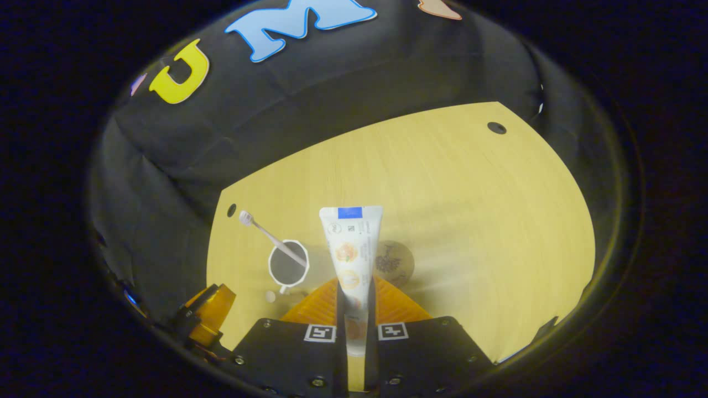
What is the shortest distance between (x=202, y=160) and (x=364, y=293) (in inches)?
31.64

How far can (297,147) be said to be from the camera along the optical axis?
56.6cm

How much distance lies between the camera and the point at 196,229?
694mm

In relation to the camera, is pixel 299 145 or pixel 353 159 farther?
pixel 299 145

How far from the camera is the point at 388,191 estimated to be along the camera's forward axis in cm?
34.2

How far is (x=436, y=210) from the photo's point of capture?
0.287m

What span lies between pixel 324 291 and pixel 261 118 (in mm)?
577

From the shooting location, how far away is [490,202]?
249mm

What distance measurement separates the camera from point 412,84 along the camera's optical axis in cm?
34.8

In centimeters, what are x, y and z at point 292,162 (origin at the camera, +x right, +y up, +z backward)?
(-17.5, 18.8, -52.3)

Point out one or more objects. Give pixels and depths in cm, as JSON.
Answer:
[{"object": "toothpaste tube", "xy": [351, 249], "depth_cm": 10.5}]

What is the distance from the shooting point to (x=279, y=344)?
0.056 m

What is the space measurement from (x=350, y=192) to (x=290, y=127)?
34.0 cm

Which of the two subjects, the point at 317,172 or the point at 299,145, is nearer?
the point at 317,172

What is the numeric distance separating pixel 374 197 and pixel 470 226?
0.189 meters

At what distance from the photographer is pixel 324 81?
0.350 meters

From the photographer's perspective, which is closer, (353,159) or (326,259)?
(326,259)

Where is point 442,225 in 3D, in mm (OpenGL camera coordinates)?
(154, -16, -272)
